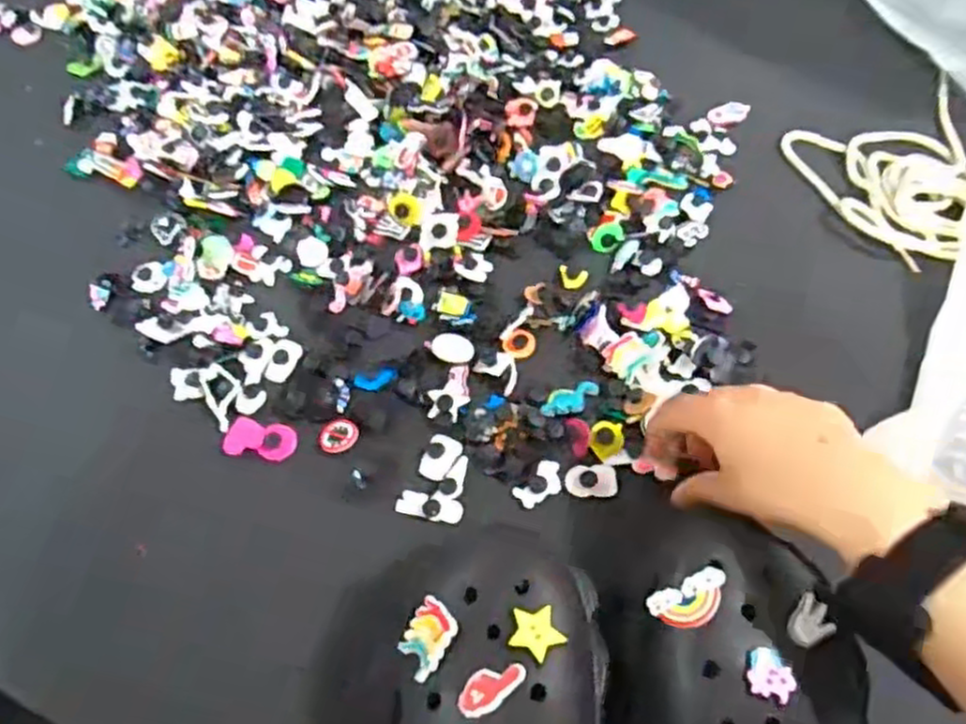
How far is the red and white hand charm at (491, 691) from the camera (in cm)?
32.6
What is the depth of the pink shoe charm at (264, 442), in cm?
48.4
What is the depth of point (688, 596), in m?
0.343
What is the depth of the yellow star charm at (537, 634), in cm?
34.0
